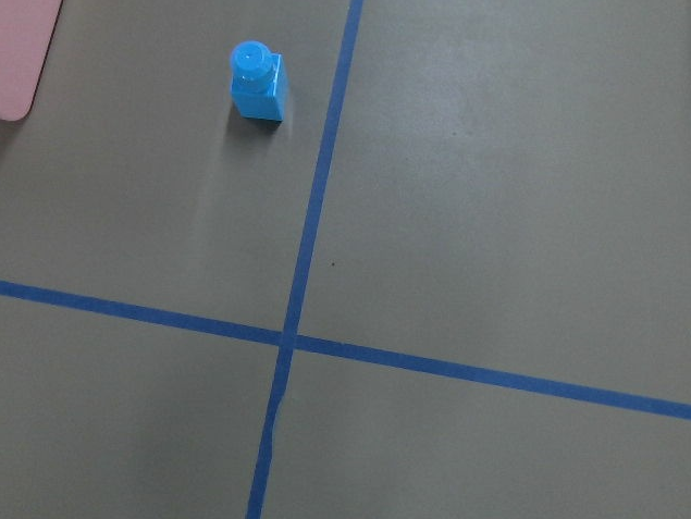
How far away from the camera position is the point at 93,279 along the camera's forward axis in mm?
351

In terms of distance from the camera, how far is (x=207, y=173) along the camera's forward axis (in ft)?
1.187

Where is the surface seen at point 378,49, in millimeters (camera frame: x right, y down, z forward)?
(24, -157, 376)

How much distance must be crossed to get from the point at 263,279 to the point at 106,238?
0.115 meters

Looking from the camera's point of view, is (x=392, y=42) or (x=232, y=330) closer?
(x=232, y=330)

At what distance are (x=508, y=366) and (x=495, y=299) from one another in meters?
0.046

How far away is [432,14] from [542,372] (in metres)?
0.273

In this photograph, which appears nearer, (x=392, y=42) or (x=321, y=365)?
(x=321, y=365)

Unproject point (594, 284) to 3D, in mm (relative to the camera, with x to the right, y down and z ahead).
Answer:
(174, 17, 350)

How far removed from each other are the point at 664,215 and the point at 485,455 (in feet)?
0.691

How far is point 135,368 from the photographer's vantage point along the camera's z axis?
0.342 metres

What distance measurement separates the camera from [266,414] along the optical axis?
0.338 metres

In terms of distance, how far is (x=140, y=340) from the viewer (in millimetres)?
345

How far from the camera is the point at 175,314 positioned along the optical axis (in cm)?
34.7

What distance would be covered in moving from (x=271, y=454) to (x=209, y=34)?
0.306m

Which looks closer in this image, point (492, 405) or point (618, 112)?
point (492, 405)

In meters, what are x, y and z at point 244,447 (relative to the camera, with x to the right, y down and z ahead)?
(-0.067, 0.125, 0.335)

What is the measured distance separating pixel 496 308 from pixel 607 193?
117mm

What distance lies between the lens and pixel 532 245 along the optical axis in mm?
354

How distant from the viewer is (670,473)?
332 mm

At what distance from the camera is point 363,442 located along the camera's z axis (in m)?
0.335
